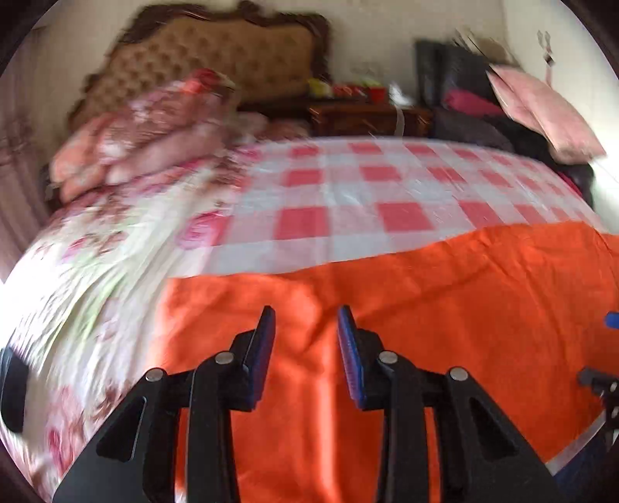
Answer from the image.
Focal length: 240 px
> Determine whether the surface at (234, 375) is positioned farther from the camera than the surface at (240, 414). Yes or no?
No
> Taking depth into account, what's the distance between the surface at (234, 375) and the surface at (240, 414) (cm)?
It comes to 8.3 cm.
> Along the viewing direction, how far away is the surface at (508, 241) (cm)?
It's 18.3 cm away.
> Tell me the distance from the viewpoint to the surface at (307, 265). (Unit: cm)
Roughly 21.2 cm.
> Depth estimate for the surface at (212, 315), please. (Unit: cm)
Looks like 18.0 cm.
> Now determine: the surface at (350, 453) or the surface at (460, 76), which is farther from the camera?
The surface at (460, 76) is further.
